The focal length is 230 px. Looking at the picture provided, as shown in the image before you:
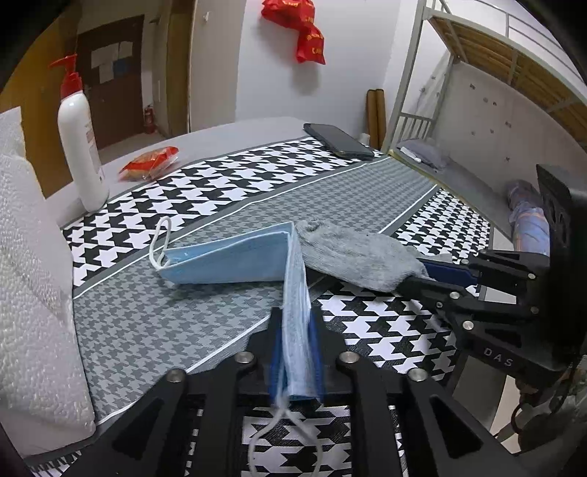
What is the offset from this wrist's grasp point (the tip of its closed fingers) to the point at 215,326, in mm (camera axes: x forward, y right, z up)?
(0, -50, -9)

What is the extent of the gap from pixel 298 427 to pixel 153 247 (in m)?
0.172

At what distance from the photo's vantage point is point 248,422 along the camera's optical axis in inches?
3.72

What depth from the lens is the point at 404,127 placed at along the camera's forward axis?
1.236 m

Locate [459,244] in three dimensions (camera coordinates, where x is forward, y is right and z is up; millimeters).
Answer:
(225, 203, 13)

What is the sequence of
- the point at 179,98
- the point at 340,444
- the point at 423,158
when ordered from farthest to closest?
1. the point at 179,98
2. the point at 423,158
3. the point at 340,444

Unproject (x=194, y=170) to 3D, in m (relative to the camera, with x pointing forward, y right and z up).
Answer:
(0.257, -0.131, 0.110)

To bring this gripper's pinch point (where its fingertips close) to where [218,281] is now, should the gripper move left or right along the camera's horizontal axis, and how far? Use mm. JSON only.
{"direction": "left", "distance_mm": 52}

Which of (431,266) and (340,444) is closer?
(340,444)

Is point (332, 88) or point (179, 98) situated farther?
point (179, 98)

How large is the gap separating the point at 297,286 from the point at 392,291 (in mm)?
90

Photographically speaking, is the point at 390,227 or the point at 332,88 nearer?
the point at 390,227

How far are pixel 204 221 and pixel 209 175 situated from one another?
0.090 metres

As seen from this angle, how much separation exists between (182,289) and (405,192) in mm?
303

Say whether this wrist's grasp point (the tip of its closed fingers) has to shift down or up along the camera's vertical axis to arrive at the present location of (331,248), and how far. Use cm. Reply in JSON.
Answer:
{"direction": "up", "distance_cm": 4.0}

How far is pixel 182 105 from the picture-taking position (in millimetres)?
1904

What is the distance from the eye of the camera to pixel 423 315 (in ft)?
0.502

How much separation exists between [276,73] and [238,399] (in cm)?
150.2

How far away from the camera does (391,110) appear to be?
5.909 feet

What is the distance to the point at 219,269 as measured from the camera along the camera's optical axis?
5.56 inches

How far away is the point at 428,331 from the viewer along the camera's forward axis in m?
0.143

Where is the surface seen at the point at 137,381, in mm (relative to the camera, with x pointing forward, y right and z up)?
(95, -94, -76)

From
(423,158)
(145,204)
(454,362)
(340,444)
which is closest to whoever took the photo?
(340,444)

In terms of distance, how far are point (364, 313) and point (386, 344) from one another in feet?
0.092

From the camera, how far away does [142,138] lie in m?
2.351

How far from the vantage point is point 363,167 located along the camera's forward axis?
0.324m

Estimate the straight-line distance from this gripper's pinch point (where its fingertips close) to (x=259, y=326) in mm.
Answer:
25
